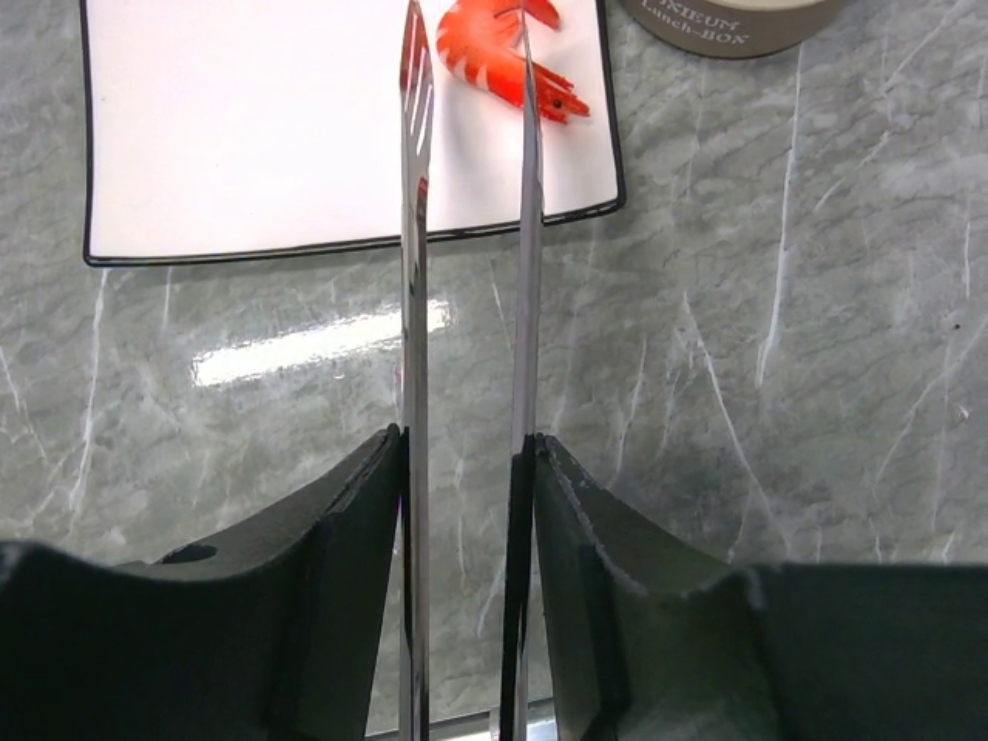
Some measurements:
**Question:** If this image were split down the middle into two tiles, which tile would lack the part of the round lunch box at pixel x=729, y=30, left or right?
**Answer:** left

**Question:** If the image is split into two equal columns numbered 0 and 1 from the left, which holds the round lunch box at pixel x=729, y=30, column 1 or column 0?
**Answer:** column 1

